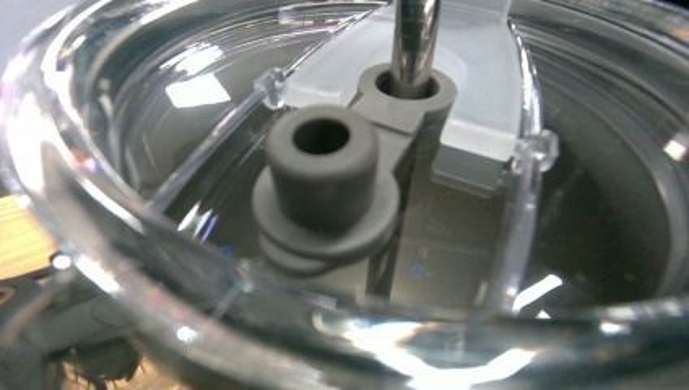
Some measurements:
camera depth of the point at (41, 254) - 0.256 meters
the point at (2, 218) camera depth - 0.273 meters
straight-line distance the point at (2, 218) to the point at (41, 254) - 0.055 meters
